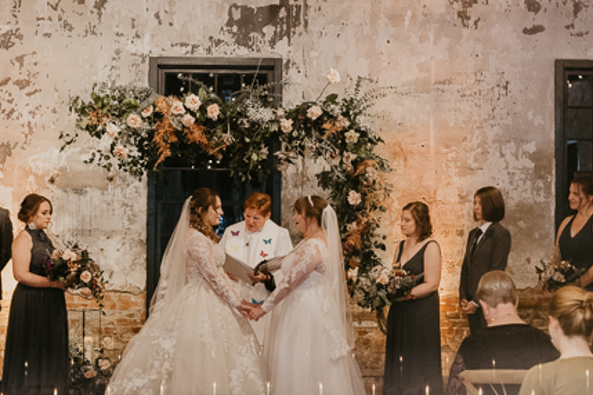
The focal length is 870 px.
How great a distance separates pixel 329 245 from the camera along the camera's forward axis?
5988mm

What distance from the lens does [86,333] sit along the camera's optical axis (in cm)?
778

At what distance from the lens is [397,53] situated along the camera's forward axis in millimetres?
8073

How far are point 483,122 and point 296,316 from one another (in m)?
3.31

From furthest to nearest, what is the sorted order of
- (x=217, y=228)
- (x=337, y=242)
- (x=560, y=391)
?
(x=217, y=228)
(x=337, y=242)
(x=560, y=391)

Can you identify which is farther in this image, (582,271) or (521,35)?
(521,35)

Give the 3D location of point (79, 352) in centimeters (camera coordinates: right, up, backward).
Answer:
(-180, -129, -715)

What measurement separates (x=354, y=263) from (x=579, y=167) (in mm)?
2661

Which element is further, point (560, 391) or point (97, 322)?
point (97, 322)

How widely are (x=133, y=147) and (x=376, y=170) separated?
2203 mm

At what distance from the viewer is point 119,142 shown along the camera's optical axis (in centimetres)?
685

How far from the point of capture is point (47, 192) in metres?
7.78

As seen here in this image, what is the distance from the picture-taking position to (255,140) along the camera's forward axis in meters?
6.97

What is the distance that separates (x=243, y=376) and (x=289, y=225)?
2617 mm

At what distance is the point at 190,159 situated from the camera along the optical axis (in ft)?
22.9

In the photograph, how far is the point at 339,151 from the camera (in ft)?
23.6

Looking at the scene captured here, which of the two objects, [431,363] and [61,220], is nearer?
[431,363]

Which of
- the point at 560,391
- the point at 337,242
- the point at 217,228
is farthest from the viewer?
the point at 217,228

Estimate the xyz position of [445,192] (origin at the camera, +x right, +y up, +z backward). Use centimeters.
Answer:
(137, 5, -808)

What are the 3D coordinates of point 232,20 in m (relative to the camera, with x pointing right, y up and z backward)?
(-0.59, 1.63, -7.95)

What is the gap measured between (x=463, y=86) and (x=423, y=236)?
2144mm

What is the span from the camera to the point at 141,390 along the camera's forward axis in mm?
5434

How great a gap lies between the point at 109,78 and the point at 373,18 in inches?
98.1
